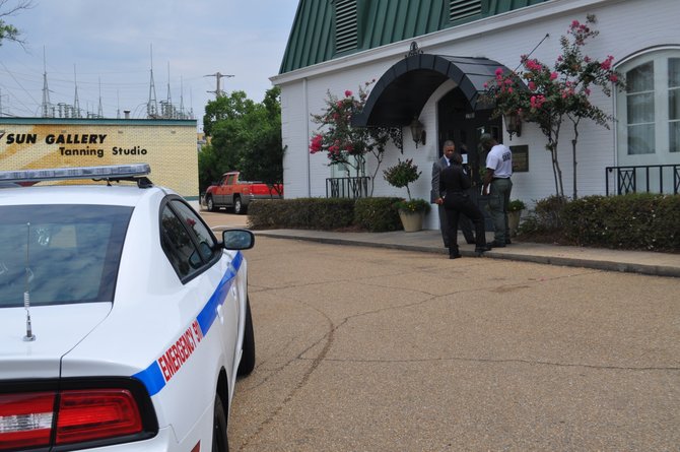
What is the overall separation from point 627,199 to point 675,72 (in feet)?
8.39

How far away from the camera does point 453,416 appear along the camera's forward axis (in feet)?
14.0

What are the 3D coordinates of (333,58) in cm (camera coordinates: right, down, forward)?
(-19, -477, 1920)

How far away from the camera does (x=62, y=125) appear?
28.8 meters

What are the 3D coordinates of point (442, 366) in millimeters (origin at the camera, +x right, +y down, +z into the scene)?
(813, 1117, 5379)

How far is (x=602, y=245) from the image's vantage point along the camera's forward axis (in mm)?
11250

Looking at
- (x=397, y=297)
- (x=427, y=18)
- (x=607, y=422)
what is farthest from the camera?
(x=427, y=18)

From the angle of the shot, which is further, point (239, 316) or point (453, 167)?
point (453, 167)

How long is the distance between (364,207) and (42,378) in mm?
14382

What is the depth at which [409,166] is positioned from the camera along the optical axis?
628 inches

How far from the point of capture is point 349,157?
735 inches

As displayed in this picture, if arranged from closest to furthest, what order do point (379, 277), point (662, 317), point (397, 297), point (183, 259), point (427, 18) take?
point (183, 259), point (662, 317), point (397, 297), point (379, 277), point (427, 18)

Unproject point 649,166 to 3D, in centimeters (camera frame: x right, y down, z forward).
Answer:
(536, -104, 1170)

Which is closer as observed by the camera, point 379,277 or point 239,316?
point 239,316

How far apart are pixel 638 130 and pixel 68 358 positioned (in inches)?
467

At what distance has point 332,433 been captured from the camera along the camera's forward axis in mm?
4102

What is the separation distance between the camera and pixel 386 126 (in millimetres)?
16531

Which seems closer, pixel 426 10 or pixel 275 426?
pixel 275 426

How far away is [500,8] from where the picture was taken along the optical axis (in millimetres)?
14234

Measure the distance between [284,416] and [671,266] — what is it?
6674 mm

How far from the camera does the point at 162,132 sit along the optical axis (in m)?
30.5

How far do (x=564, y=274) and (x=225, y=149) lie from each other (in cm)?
3709

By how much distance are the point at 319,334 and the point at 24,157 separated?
25.7m
